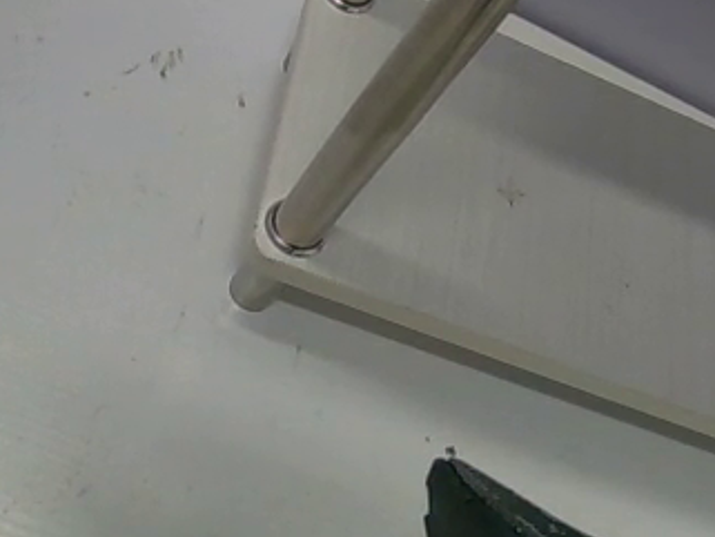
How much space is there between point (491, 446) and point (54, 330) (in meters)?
0.242

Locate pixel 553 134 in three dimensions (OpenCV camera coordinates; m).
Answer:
(0.106, -0.072, 0.516)

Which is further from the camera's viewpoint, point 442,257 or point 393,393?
point 393,393

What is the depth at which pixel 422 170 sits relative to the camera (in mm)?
462

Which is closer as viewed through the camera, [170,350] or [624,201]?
[170,350]

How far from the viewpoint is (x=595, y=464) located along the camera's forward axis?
510 mm

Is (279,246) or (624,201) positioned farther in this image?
(624,201)

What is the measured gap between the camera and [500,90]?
515 mm

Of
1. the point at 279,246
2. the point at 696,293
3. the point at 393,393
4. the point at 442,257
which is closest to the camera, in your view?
the point at 279,246

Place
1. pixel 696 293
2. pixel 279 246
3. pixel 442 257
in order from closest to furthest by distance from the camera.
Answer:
pixel 279 246 → pixel 442 257 → pixel 696 293

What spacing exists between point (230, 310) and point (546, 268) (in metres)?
0.164

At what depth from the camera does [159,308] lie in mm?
437

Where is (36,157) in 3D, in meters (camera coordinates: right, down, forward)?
(-0.167, -0.059, 0.445)

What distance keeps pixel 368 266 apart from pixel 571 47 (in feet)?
1.041

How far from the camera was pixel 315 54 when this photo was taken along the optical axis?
1.532 ft

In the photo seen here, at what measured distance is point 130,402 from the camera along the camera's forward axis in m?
0.408

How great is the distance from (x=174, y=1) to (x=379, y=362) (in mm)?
248

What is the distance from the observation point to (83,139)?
1.514ft

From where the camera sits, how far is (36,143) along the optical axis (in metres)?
0.449

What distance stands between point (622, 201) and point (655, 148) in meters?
0.053

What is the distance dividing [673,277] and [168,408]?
11.20 inches

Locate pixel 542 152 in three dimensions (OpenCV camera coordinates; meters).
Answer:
(0.099, -0.062, 0.505)

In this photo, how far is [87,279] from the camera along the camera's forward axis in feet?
1.400
